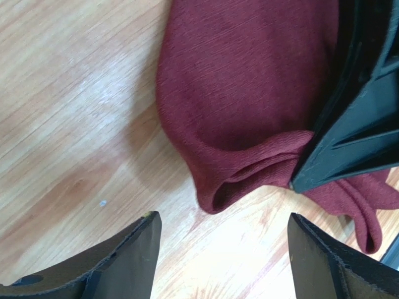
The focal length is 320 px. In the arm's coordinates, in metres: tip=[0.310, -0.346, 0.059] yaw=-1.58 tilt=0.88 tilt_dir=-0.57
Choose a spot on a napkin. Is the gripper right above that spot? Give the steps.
Napkin: at (239, 97)
Where the gripper would land: (179, 201)
Gap right in the picture ≈ 0.038 m
Gap up in the picture ≈ 0.061 m
Picture right, in the arm's axes = (cos(yaw), sin(yaw)) = (cos(-1.58), sin(-1.58)) = (-0.009, -1.000)
Picture up, in the arm's axes = (-sin(yaw), cos(yaw)) = (1.000, -0.009)
Move = gap right × picture right + gap up × picture up = 0.038 × (-0.009, -1.000) + 0.061 × (1.000, -0.009) = (0.061, -0.039) m
Target = tip + move = (0.310, -0.346) + (0.061, -0.039) = (0.371, -0.385) m
Length of the move = √(0.061² + (-0.039)²) = 0.072 m
Lined up (within 0.02 m)? 0.072 ≥ 0.02, so no
